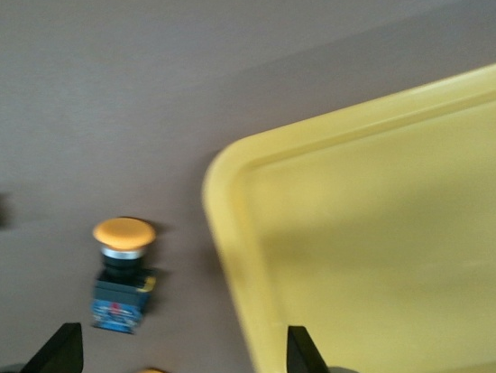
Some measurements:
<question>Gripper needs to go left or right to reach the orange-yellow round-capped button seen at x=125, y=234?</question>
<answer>left</answer>
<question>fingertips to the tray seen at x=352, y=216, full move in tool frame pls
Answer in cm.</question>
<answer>right: 11.2 cm / up: 4.3 cm / forward: 8.9 cm</answer>
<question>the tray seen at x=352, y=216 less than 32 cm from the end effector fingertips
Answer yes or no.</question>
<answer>yes</answer>
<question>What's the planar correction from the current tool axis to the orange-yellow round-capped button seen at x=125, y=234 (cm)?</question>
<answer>left: 4.7 cm / up: 3.2 cm</answer>
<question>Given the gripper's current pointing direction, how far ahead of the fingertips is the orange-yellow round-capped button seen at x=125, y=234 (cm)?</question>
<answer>8.1 cm</answer>
